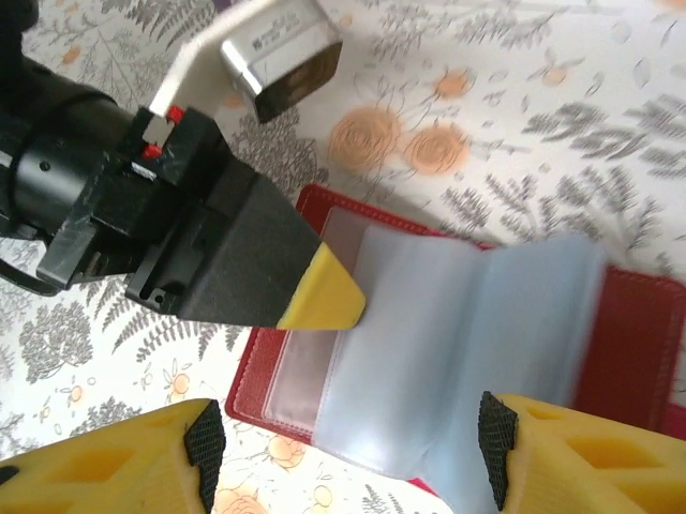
Prompt: Does the TCP fall short of the red cover at 625,384 after 3.3 inches along its heading? True or false?
Response: false

Prompt: For alignment with the red cover at 625,384, what lateral step should the arm take? Tell me briefly.
Response: Probably 3.9 inches right.

